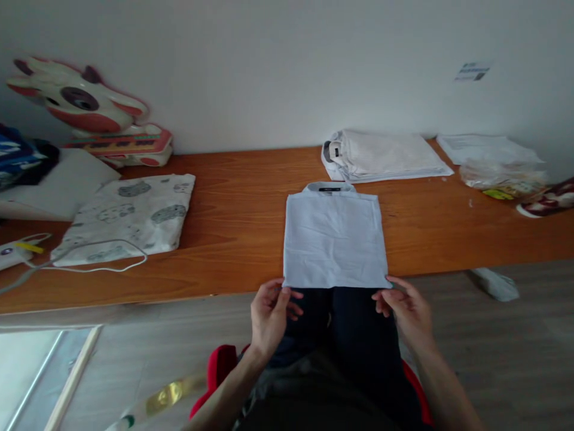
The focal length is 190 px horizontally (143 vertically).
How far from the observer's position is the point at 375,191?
52.3 cm

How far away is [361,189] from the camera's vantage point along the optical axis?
539mm

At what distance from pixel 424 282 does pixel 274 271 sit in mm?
865

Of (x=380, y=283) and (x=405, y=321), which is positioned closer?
(x=405, y=321)

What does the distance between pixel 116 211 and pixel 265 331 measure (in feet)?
1.75

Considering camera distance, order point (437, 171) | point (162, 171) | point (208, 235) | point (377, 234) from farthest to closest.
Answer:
1. point (162, 171)
2. point (437, 171)
3. point (208, 235)
4. point (377, 234)

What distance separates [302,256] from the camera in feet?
1.32

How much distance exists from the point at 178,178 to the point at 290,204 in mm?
363

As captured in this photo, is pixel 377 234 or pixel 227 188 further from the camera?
pixel 227 188

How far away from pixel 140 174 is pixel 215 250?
18.49 inches

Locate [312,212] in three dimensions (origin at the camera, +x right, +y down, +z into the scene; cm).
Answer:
(6.7, -0.9, 46.6)

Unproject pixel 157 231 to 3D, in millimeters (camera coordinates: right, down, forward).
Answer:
(-308, 51, 475)

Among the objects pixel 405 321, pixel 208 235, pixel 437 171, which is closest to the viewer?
pixel 405 321

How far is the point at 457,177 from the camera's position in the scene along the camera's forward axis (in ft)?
1.72

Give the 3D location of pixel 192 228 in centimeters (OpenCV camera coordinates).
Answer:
(-23.6, 4.4, 49.3)

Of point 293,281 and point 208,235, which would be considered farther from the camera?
point 208,235

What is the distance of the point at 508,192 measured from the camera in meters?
0.44

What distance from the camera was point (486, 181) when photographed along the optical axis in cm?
46.0

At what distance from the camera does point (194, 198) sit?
559 millimetres

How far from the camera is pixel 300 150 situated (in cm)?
65.9

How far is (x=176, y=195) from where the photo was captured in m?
0.55

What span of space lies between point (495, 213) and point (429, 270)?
30.4 cm

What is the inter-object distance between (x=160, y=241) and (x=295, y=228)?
1.017 ft
